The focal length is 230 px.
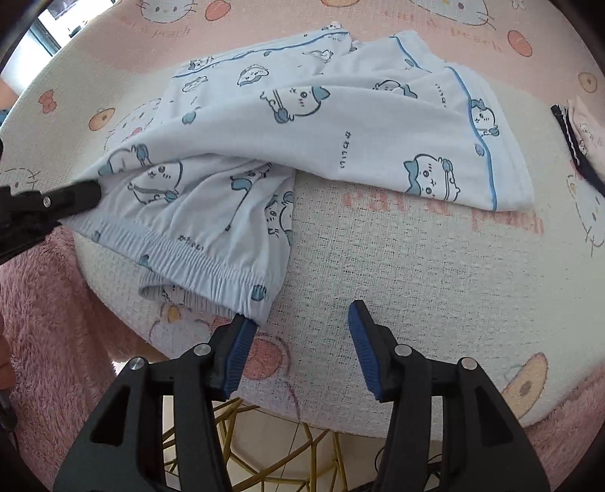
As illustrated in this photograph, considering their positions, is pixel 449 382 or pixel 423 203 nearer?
pixel 449 382

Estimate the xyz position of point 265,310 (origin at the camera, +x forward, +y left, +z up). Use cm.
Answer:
(11.4, 1.8, -3.1)

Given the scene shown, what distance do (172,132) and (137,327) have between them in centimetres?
15.6

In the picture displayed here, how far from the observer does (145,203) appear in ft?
0.410

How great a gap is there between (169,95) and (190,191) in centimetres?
24.8

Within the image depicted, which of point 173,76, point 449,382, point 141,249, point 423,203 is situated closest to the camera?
point 449,382

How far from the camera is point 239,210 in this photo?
0.132 meters

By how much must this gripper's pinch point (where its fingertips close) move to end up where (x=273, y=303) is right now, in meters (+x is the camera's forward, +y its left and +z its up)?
(0.011, 0.018, 0.002)

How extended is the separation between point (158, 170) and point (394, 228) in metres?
0.157

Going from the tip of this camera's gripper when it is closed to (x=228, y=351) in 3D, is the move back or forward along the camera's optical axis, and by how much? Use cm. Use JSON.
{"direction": "back", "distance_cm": 4.9}

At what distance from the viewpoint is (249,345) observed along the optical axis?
0.328 ft

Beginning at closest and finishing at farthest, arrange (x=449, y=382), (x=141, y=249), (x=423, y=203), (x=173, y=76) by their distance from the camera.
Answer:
(x=449, y=382)
(x=141, y=249)
(x=423, y=203)
(x=173, y=76)

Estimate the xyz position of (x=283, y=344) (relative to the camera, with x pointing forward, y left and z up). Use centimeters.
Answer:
(13.2, 1.1, -5.8)

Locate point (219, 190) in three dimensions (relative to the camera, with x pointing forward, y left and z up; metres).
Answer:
(0.132, 0.050, 0.035)

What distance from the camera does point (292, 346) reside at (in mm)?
131

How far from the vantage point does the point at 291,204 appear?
15.0 cm

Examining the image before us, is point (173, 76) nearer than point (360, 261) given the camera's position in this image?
No

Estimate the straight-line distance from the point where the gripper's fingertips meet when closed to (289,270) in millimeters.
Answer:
28

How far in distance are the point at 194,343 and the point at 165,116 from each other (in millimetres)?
264

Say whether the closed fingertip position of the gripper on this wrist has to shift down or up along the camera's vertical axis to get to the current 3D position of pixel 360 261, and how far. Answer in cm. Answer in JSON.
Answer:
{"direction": "up", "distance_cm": 2.9}

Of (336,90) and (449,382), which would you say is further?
(336,90)

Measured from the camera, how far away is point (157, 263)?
11.3cm

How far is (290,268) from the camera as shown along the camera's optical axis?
0.473 ft

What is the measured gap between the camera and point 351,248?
0.140 meters

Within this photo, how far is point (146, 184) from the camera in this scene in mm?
124

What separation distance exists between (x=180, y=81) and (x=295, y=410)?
0.421 metres

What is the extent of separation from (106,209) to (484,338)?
10.33 inches
